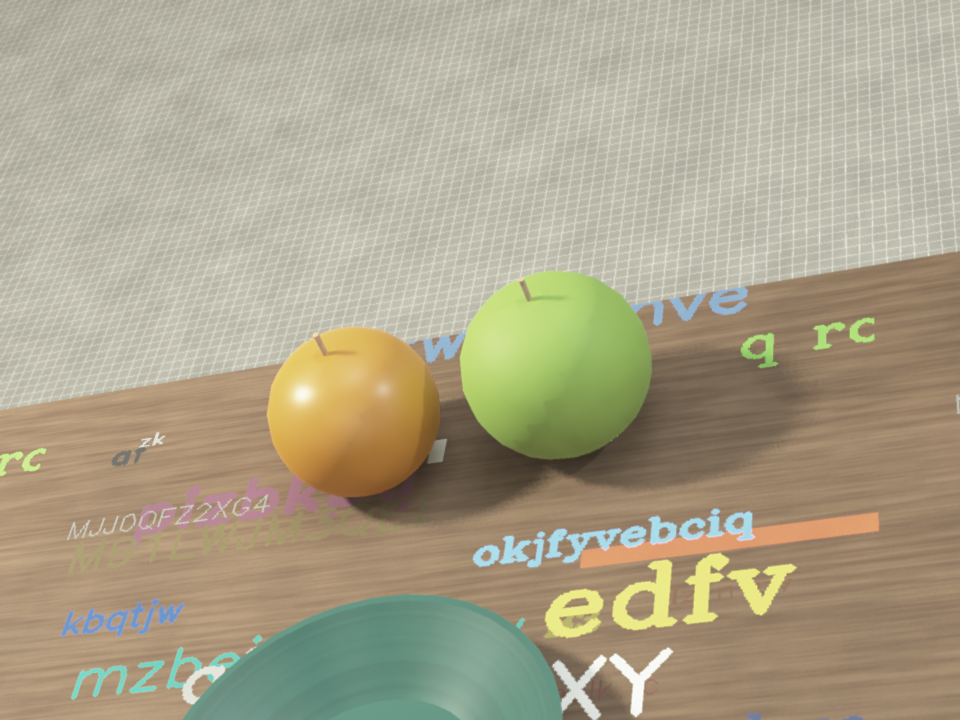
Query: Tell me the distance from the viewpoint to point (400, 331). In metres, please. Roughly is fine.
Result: 2.0
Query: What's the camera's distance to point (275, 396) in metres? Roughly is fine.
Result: 0.8
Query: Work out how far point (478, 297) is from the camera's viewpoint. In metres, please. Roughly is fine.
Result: 2.0
